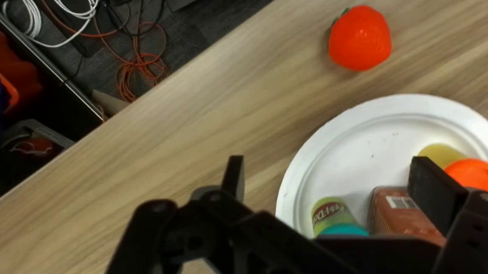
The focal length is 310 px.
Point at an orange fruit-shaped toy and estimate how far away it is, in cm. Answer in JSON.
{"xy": [359, 43], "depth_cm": 21.7}
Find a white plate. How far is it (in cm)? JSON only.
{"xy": [357, 153], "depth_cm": 28.6}
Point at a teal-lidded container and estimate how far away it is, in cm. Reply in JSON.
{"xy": [332, 218], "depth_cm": 26.4}
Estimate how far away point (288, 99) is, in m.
0.274
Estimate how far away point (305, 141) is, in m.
0.286
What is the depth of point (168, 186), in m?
0.303
